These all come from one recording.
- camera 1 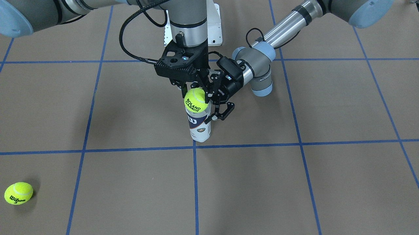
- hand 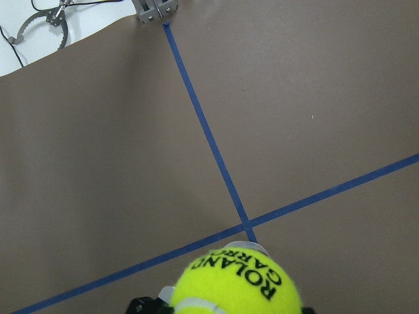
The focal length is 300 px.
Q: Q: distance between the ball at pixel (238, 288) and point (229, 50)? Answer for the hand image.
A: ~0.413 metres
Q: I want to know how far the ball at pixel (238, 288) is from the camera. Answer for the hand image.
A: ~0.137 metres
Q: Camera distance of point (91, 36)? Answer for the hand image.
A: ~0.535 metres
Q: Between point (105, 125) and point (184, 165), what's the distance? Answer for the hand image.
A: ~0.150 metres
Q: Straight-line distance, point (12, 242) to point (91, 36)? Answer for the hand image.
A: ~0.367 metres
